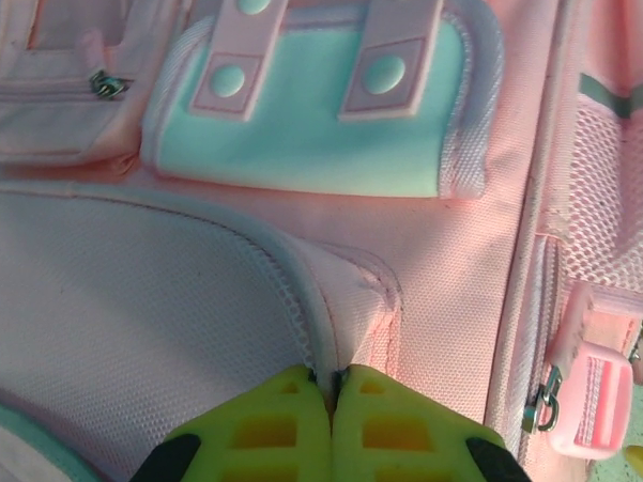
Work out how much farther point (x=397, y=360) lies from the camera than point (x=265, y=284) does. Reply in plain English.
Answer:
Depth difference is 21 millimetres.
